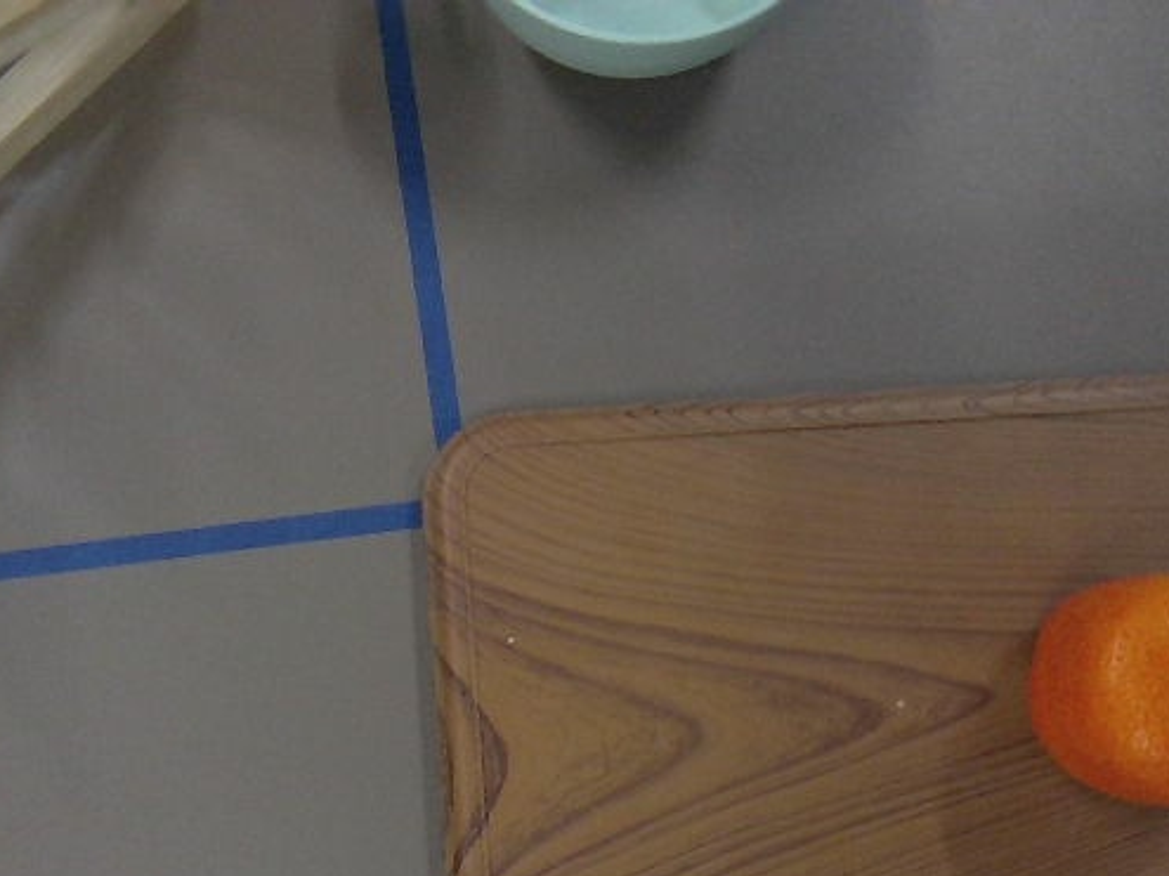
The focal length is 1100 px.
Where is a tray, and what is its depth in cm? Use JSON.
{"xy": [761, 815], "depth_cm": 35.7}
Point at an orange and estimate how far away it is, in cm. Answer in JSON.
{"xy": [1122, 695], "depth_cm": 32.4}
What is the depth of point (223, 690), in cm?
37.0
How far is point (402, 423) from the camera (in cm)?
37.5
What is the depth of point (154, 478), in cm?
37.6
